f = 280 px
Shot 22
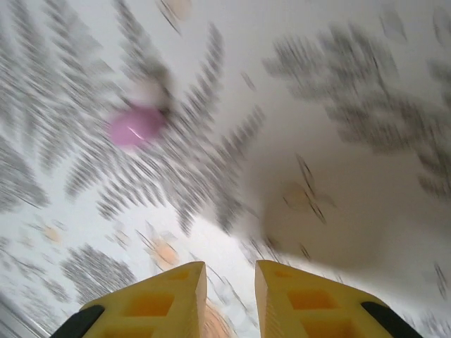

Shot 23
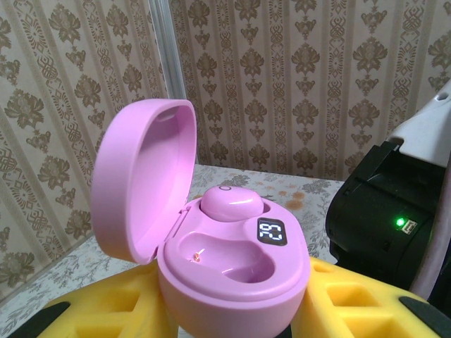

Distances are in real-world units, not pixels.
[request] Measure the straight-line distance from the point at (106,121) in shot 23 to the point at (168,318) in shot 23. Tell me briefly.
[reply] About 68.4cm, straight-line.
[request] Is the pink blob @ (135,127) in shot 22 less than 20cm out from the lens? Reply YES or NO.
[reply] YES
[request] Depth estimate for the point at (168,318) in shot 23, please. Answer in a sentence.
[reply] It's roughly 7.0cm from the lens.
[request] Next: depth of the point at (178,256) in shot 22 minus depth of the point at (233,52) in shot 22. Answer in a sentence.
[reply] My estimate is 3.9cm.
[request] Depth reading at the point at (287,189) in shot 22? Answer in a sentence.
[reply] I'd estimate 9.3cm.
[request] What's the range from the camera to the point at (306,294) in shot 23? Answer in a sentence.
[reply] It's roughly 6.6cm from the lens.
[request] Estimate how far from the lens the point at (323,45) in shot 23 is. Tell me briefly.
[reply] 63.4cm.
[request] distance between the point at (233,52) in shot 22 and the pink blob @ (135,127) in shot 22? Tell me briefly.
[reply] About 4.5cm apart.
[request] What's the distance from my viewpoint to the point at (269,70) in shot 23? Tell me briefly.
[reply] Looks like 71.6cm.
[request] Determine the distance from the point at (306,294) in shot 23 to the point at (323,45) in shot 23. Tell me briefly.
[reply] About 68.2cm apart.
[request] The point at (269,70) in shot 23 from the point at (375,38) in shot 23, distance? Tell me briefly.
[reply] Looks like 24.7cm.
